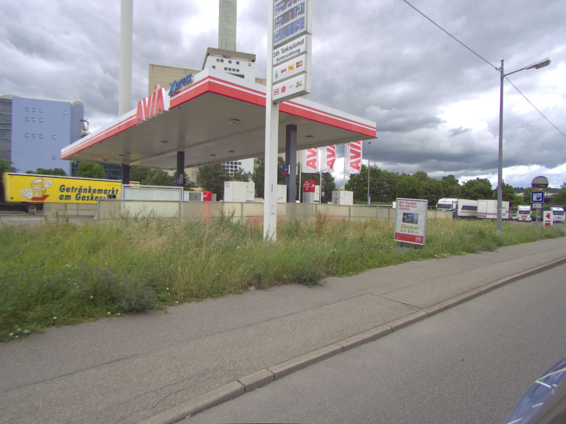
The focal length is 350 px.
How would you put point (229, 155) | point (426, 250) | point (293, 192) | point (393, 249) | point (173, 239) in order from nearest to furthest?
point (173, 239) < point (393, 249) < point (426, 250) < point (293, 192) < point (229, 155)

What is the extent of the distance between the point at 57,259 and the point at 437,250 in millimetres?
9646

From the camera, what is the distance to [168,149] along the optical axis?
23.7 meters

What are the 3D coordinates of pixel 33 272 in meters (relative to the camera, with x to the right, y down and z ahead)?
(-3.41, 0.79, 4.64)

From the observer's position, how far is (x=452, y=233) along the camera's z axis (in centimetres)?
1344

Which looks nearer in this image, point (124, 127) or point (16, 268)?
point (16, 268)

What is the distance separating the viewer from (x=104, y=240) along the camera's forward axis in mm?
7014

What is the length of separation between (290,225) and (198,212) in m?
3.07

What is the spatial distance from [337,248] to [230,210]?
5.05m

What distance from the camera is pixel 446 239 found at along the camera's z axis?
1188 cm

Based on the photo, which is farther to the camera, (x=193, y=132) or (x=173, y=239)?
(x=193, y=132)

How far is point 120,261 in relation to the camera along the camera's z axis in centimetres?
546

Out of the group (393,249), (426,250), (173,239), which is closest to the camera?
(173,239)

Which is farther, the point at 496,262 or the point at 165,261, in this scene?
the point at 496,262

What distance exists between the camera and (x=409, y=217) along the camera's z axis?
34.8 ft

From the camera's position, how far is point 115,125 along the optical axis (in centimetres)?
1831

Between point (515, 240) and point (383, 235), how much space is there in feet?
27.3

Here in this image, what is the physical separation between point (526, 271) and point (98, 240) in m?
9.68

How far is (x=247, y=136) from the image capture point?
18.5 metres

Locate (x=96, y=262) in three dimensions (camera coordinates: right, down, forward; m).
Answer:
(-2.94, 0.77, 5.39)

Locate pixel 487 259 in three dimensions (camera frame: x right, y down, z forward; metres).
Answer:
(5.79, 1.30, 10.30)

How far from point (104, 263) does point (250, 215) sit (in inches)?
268

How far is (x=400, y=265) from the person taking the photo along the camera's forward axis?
8.44m
